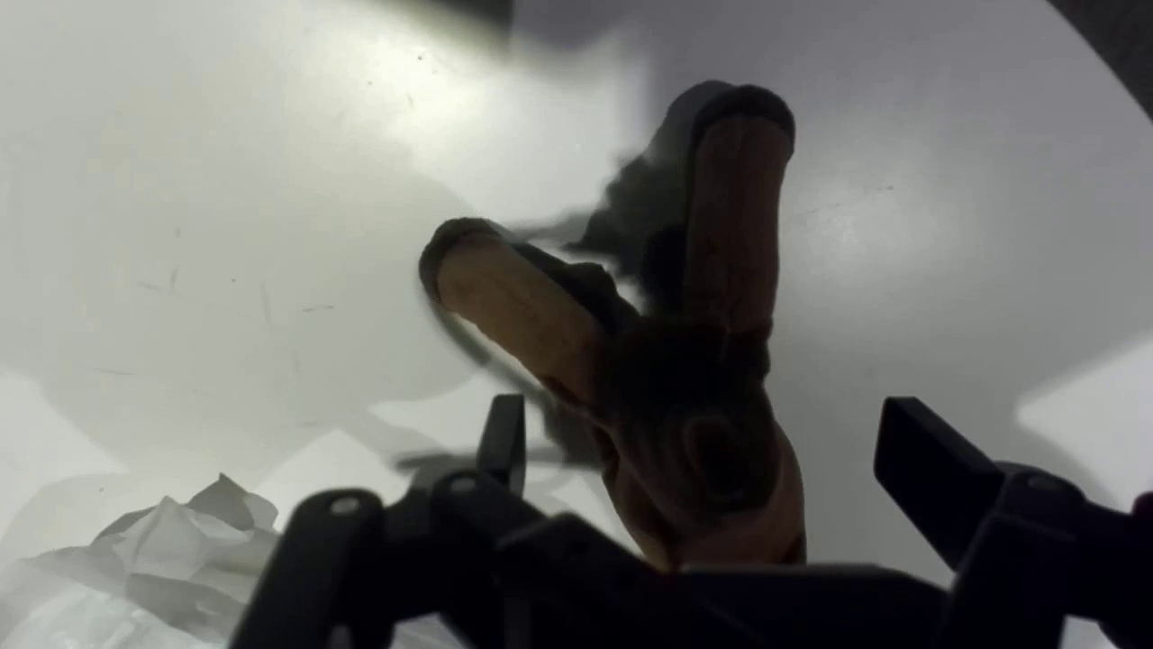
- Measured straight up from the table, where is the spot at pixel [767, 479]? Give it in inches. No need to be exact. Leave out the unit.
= 3
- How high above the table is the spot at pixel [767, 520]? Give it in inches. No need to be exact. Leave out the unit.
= 3
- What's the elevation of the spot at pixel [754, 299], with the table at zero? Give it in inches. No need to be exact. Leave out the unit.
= 2
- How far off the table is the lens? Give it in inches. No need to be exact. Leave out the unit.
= 9
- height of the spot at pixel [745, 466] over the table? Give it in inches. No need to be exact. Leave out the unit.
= 3
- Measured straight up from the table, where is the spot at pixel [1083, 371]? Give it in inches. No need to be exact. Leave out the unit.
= 0
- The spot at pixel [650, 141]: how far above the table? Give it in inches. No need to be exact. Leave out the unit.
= 0
